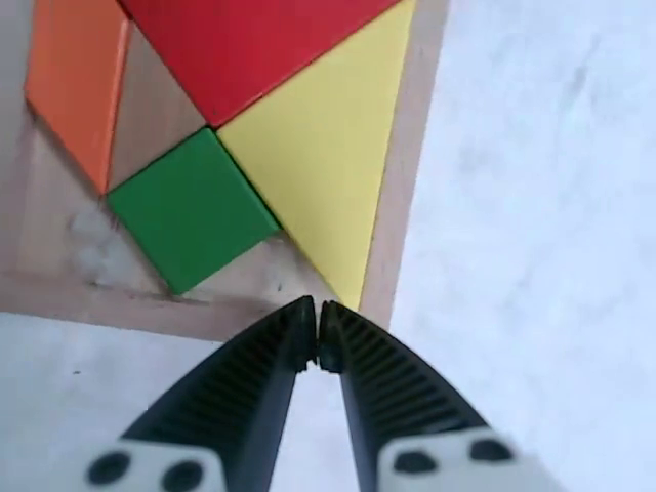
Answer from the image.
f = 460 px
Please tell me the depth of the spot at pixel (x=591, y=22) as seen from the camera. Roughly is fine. ~14 cm
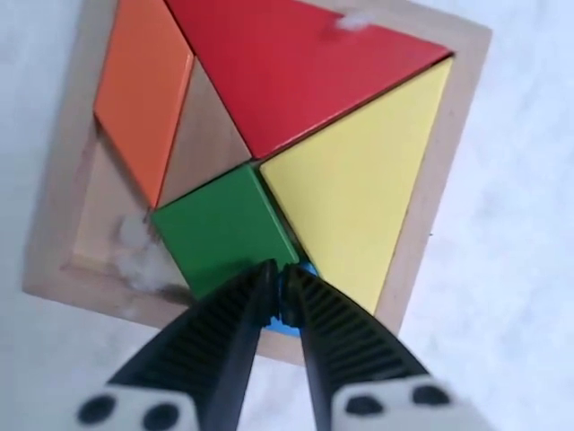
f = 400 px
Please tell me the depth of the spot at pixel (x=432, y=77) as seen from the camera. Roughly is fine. ~12 cm
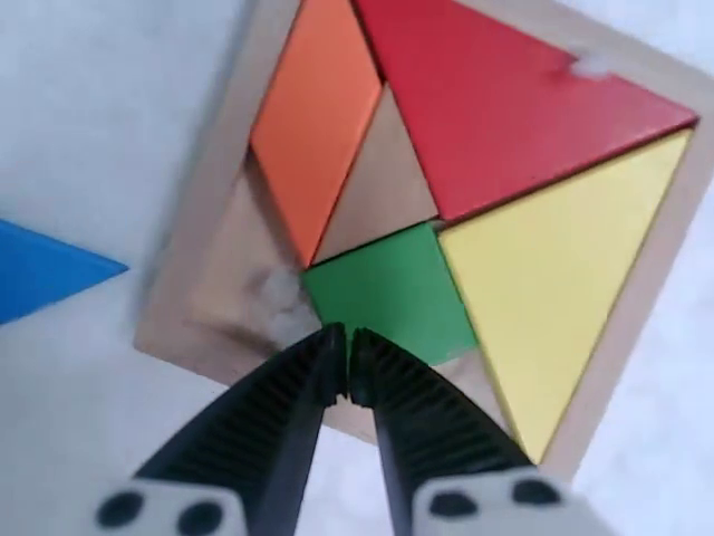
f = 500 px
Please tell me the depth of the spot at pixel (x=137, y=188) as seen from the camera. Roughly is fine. ~13 cm
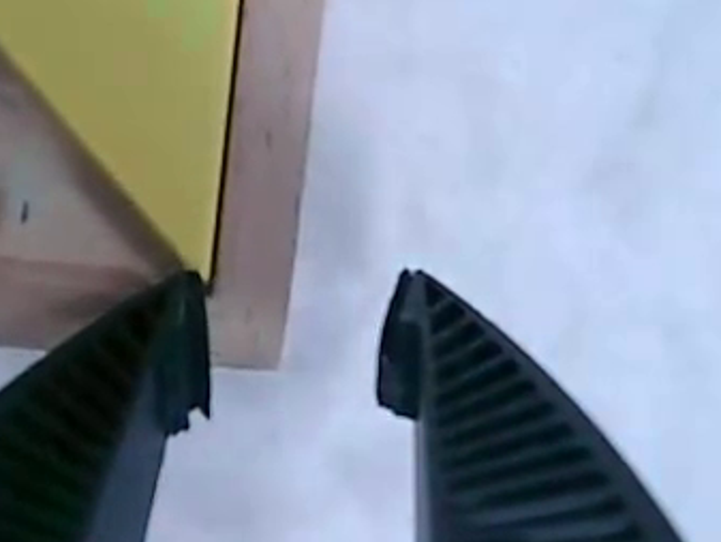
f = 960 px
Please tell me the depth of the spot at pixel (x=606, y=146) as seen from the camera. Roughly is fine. ~13 cm
